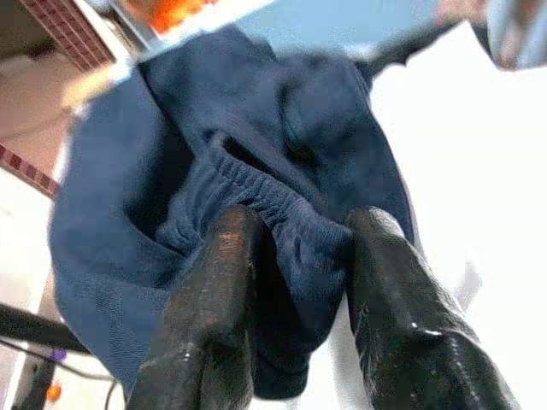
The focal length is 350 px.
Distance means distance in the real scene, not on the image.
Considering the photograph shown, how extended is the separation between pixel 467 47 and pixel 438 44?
2.2cm

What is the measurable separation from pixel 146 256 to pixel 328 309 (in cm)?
7.7

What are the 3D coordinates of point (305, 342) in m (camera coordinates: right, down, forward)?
(0.007, 0.036, 0.090)

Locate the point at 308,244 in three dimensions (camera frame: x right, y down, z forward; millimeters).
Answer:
(7, 9, 82)

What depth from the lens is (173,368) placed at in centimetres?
5.4

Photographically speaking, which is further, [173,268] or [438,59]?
[438,59]

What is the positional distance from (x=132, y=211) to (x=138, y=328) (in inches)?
2.04

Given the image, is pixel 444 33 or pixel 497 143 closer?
pixel 497 143

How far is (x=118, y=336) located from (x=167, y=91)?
141 millimetres

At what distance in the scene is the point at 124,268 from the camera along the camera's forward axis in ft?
0.424

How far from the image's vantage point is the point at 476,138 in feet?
0.553

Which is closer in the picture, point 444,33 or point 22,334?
point 444,33

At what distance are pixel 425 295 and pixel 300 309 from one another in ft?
0.109

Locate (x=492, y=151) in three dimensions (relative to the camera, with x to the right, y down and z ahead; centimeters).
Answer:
(10.2, -2.6, 16.3)

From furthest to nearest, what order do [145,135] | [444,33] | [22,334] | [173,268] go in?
1. [22,334]
2. [444,33]
3. [145,135]
4. [173,268]

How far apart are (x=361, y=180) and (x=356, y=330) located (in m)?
0.084

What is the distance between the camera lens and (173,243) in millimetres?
130

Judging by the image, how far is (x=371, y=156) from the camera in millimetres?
151

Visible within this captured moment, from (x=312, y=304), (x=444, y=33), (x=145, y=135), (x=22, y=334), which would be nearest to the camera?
(x=312, y=304)

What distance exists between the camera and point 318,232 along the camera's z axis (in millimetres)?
80

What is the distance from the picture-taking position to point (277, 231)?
91mm

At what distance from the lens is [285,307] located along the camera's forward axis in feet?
0.284

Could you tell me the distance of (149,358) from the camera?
5.8cm
